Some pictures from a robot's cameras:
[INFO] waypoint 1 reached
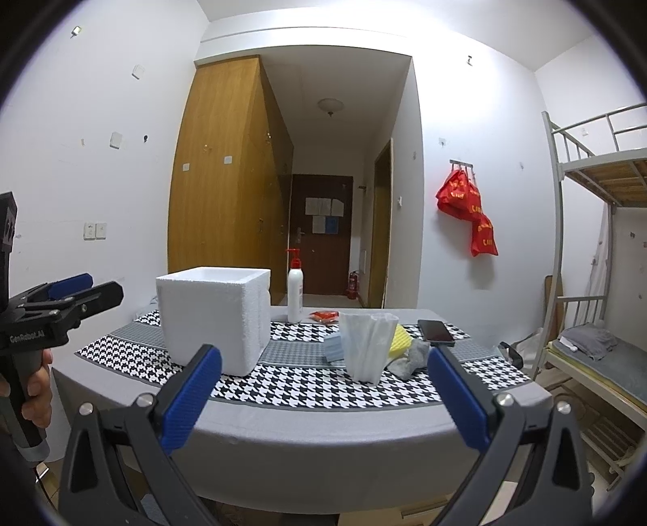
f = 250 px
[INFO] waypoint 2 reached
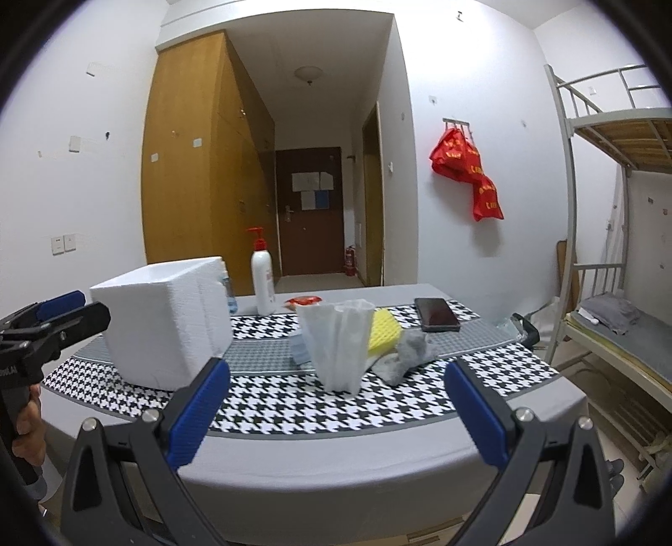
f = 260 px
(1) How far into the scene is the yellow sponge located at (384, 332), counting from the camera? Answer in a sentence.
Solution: The image puts the yellow sponge located at (384, 332) at a depth of 37.7 cm.
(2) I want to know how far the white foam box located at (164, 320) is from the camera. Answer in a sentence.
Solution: From the viewpoint of this photo, the white foam box located at (164, 320) is 26.2 cm away.
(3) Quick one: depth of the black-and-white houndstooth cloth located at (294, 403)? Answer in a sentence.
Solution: The black-and-white houndstooth cloth located at (294, 403) lies at roughly 29.3 cm from the camera.
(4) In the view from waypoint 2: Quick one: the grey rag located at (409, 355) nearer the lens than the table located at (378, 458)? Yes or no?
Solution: no
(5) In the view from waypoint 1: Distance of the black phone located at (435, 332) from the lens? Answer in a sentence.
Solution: The scene depth at the black phone located at (435, 332) is 58.4 cm.
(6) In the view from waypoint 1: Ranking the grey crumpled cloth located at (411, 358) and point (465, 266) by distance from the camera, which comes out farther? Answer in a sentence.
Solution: Measured from the camera, the farther of the grey crumpled cloth located at (411, 358) and point (465, 266) is point (465, 266).
